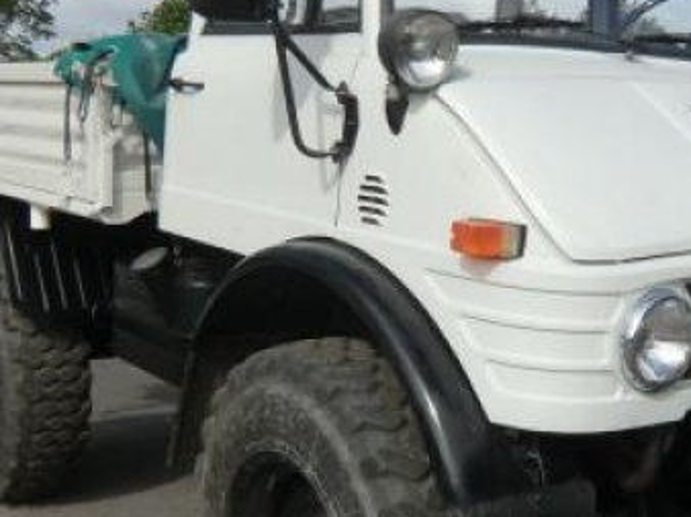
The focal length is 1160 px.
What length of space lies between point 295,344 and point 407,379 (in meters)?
0.51

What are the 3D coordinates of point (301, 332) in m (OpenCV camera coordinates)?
(-0.12, 0.20, 3.22)

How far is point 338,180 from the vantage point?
3.00 meters

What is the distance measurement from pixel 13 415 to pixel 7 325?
1.16 ft

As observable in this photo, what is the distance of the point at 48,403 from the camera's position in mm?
4727

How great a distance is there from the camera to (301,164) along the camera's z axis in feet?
10.4

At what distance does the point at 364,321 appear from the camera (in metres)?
2.66

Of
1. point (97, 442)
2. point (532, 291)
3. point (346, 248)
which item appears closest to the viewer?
point (532, 291)

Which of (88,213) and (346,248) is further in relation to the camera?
(88,213)

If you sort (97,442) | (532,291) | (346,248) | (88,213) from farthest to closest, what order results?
1. (97,442)
2. (88,213)
3. (346,248)
4. (532,291)

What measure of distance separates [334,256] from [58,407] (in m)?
2.26

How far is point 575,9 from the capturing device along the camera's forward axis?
3.25 metres

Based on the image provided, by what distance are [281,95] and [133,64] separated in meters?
0.96

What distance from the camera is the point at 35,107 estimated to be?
15.5ft

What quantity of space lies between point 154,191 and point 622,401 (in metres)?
2.27

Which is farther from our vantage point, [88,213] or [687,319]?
[88,213]

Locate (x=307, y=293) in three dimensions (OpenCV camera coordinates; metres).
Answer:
(-0.09, 0.09, 3.02)

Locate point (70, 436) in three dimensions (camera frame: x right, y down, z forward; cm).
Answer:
(-109, 71, 481)

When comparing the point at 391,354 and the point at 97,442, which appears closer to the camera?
the point at 391,354

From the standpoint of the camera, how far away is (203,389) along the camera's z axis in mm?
3526

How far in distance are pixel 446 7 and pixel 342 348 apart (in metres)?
0.94

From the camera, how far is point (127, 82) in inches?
160

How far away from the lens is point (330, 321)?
3106 mm
